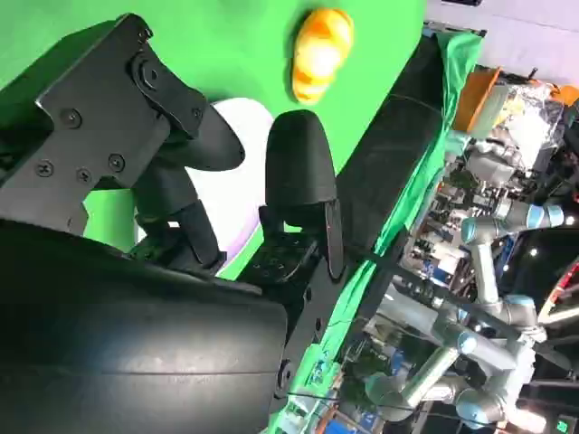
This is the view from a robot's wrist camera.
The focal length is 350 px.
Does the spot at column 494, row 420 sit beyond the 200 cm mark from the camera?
no

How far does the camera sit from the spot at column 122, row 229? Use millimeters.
roughly 250 mm

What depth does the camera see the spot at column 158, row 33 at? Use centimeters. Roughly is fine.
roughly 21 cm

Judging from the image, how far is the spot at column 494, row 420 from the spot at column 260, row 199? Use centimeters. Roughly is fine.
roughly 106 cm

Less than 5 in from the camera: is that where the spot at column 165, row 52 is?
no

